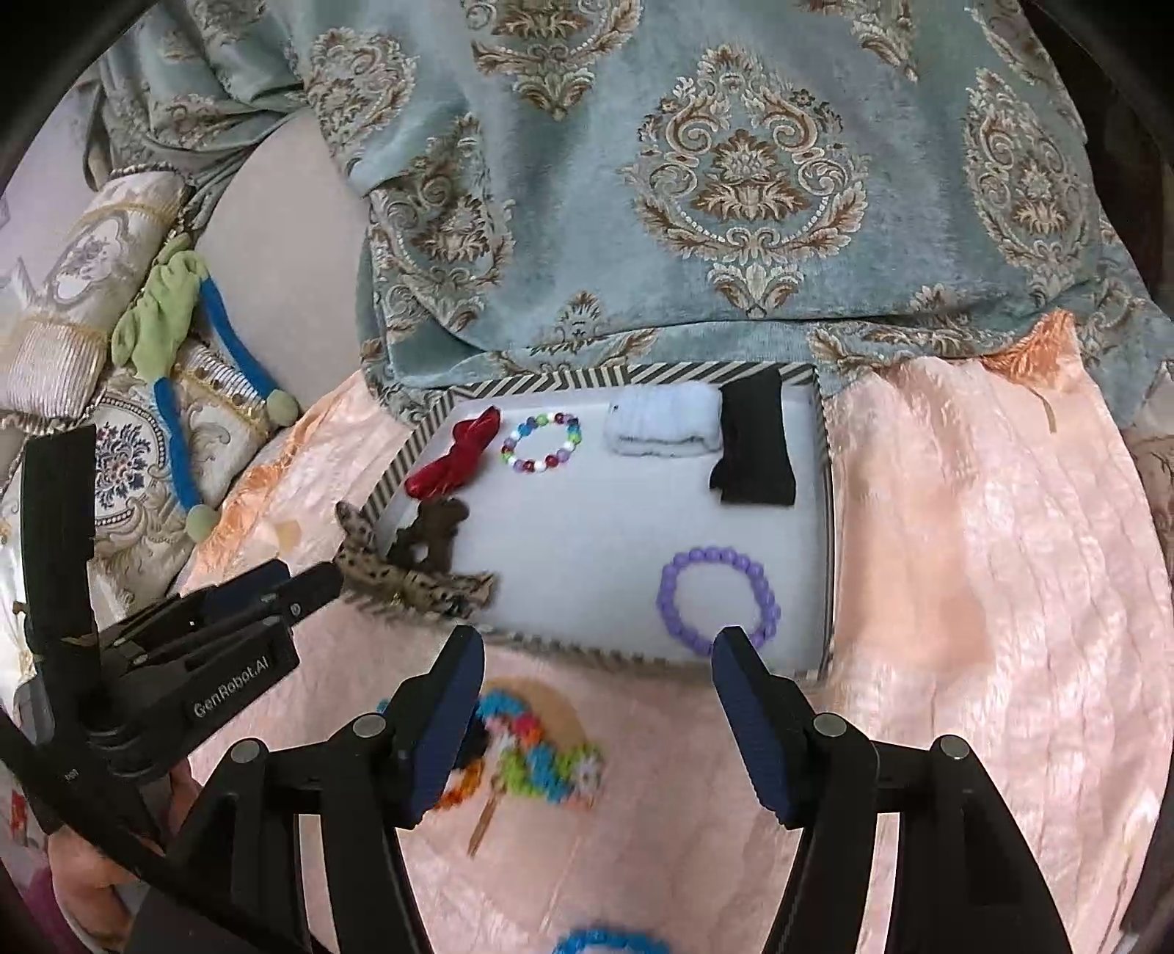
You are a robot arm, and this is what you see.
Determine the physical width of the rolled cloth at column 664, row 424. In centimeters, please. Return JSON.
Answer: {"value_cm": 5.1}
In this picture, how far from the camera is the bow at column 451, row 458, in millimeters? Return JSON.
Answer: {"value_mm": 355}
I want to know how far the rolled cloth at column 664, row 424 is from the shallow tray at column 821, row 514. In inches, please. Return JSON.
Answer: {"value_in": 4.7}
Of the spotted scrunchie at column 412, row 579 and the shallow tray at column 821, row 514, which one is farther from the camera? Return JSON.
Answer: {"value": "spotted scrunchie"}
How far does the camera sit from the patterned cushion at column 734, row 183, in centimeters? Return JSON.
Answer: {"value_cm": 29.3}
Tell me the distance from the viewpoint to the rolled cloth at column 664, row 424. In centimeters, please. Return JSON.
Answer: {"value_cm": 29.6}
